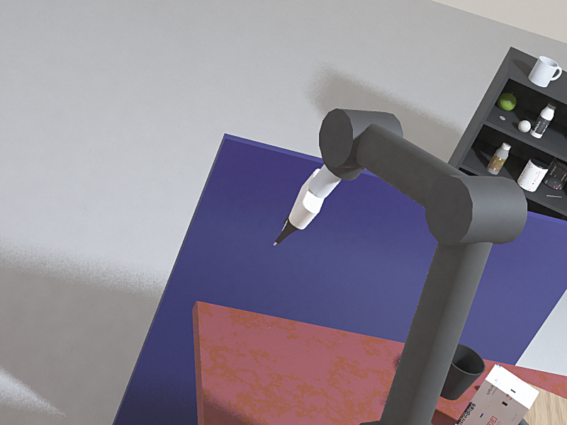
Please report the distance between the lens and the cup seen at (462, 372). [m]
1.95m
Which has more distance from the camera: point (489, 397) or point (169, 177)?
Point (169, 177)
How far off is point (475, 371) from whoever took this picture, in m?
2.01m
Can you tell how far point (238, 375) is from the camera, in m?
1.85m
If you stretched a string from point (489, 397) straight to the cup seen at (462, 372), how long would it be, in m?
0.12m
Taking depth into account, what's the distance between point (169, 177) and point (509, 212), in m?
2.24m
